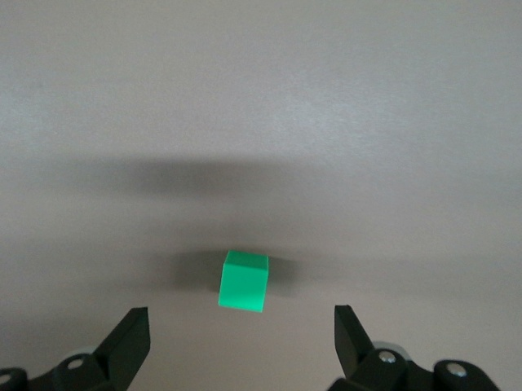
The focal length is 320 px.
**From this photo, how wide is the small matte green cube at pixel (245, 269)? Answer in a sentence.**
A gripper closing on the small matte green cube at pixel (245, 269) needs an opening of about 3.4 centimeters.

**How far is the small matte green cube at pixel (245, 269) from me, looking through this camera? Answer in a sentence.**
From the lens, the small matte green cube at pixel (245, 269) is about 24.7 centimeters away.

